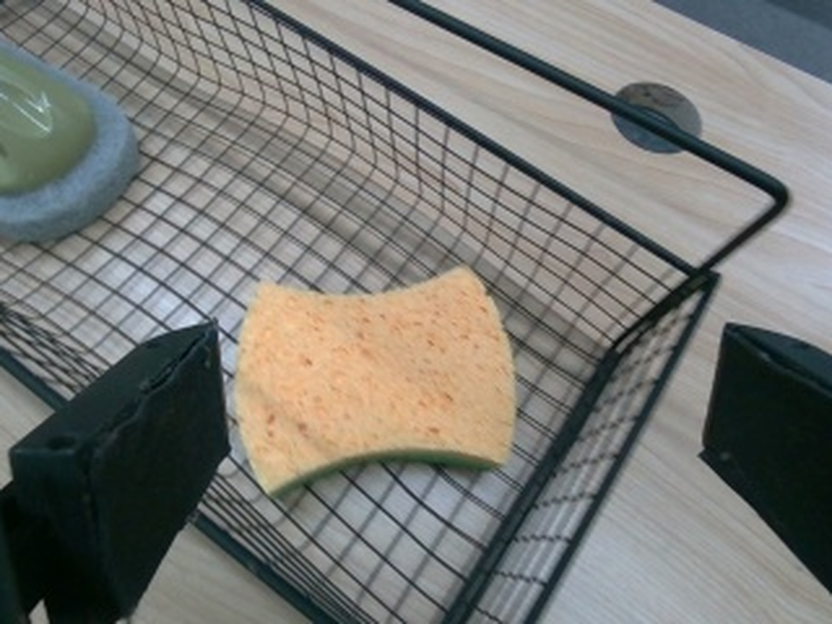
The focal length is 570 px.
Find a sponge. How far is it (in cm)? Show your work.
Pixel: (375, 373)
Endpoints: (236, 392), (511, 370)
Span in the image = √((511 - 236)² + (392 - 370)²) = 276 px
Physical span ≈ 9.8 cm
Depth = focal length · physical span / span in the image = 570 · 9.8 / 276 = 20.2 cm
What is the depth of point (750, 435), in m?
0.08
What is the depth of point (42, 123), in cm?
23.0
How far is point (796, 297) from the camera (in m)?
0.26
